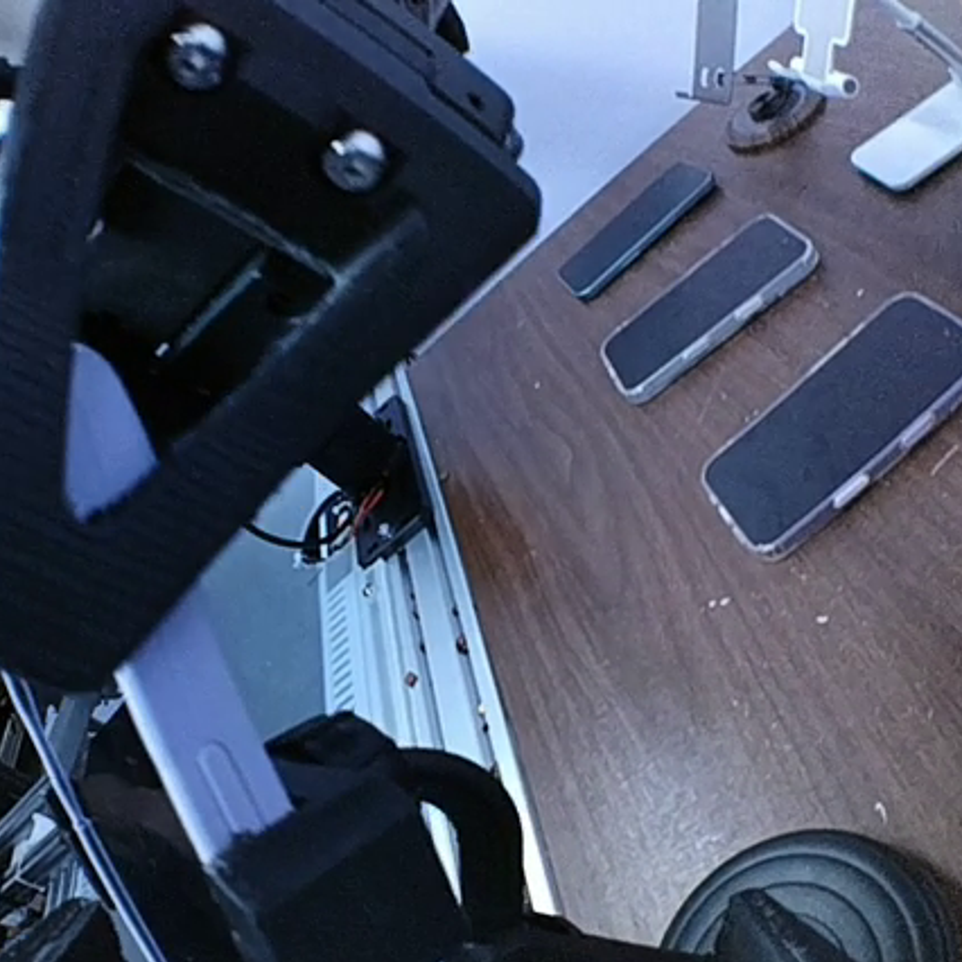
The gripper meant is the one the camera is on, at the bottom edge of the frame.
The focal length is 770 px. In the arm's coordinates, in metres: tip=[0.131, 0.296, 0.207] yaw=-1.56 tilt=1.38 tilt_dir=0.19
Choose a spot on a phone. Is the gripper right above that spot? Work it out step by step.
Phone: at (911, 366)
Where the gripper would land: (414, 947)
Offset right in the picture ~ 0.155 m
Offset up in the picture ~ 0.235 m
Picture right, in the arm's axes = (cos(yaw), sin(yaw)) = (cos(-1.56), sin(-1.56)) = (0.011, -1.000)
Picture up, in the arm's axes = (-sin(yaw), cos(yaw)) = (1.000, 0.011)
Move = offset right * picture right + offset up * picture up = 0.155 * (0.011, -1.000) + 0.235 * (1.000, 0.011) = (0.237, -0.152) m
New position = tip + move = (0.131, 0.296) + (0.237, -0.152) = (0.368, 0.144) m
Length of the move = sqrt(0.237**2 + (-0.152)**2) = 0.282 m
Lined up (within 0.02 m)? 0.282 >= 0.02, so no
